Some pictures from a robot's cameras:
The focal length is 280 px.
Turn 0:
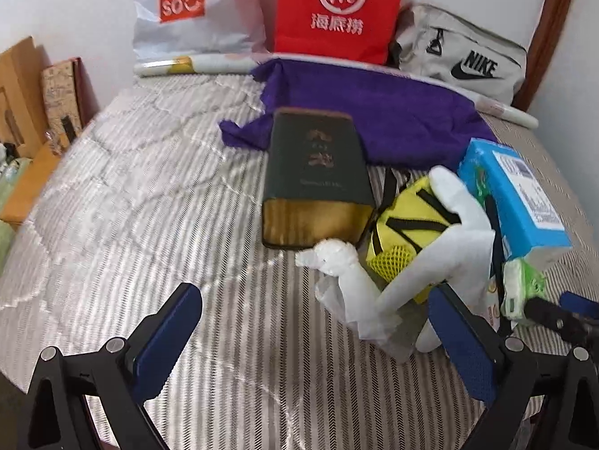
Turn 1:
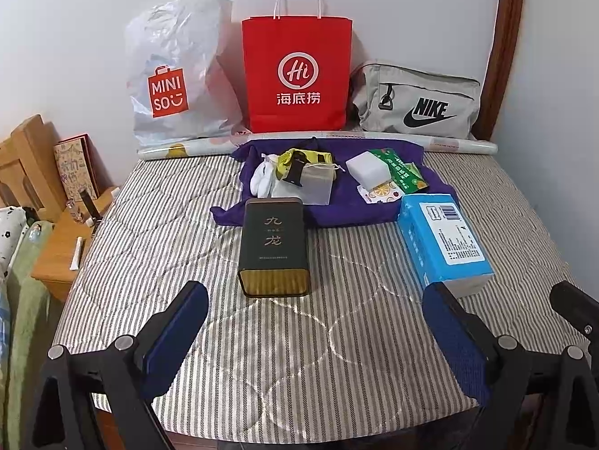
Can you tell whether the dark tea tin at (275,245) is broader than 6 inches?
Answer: Nope
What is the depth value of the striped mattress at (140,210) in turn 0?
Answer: 8.9 inches
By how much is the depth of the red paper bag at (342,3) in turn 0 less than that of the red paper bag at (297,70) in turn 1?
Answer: 5.3 inches
